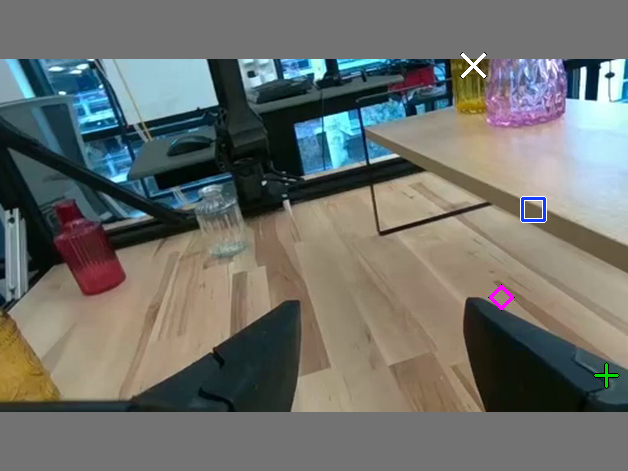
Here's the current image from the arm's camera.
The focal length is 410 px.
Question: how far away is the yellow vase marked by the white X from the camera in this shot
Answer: 42 cm

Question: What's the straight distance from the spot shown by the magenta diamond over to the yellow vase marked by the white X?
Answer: 24 cm

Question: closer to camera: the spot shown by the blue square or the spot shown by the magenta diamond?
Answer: the spot shown by the blue square

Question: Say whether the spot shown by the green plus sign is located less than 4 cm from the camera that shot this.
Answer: no

